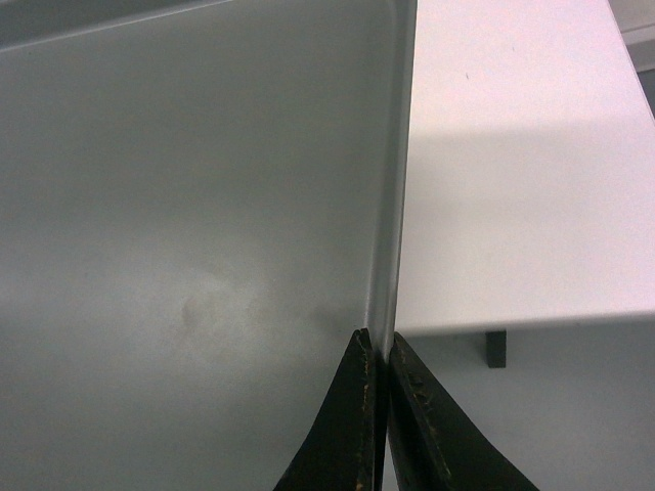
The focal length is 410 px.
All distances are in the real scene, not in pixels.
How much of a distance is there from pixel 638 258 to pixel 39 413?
29.2cm

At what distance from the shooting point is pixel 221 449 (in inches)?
4.27

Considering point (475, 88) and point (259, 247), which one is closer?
point (259, 247)

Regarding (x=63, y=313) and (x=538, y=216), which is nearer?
(x=63, y=313)

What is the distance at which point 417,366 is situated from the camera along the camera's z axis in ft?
0.273

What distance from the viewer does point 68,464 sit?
0.395 ft

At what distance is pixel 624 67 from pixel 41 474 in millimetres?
351

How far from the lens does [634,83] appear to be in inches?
9.93

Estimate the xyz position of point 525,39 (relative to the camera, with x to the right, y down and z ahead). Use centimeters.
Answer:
(13.1, -15.0, 28.6)

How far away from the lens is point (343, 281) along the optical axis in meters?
0.113

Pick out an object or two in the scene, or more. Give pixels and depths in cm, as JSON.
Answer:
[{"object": "tray", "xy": [185, 205], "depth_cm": 13.5}, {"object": "checkout", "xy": [512, 184], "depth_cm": 25.7}]

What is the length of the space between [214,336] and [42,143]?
12.0 centimetres

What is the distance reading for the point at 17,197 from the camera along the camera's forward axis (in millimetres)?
161

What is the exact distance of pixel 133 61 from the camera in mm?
167

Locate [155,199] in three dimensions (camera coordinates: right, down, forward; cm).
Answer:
(-6.1, -1.8, 13.8)

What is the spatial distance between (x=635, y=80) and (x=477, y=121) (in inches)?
3.68

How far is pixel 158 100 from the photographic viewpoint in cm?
15.5

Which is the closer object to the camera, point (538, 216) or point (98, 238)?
point (98, 238)
